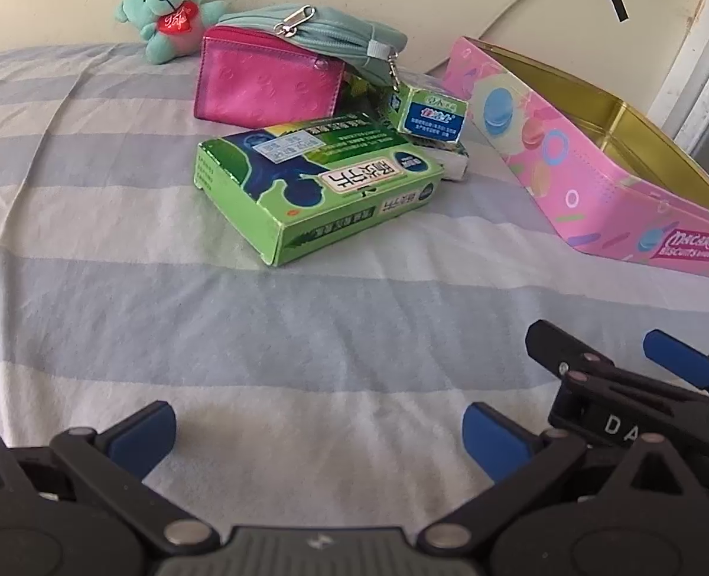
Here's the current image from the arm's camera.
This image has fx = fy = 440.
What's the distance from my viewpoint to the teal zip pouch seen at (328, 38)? Approximately 23.0 centimetres.
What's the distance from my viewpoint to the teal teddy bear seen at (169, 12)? Approximately 32.7 centimetres.
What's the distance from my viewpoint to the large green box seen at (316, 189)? Approximately 20.6 centimetres.
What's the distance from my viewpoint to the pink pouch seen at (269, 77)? Approximately 25.8 centimetres.
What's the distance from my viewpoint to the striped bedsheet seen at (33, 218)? Approximately 18.4 centimetres.
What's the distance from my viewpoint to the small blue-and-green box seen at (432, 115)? Approximately 25.1 centimetres.
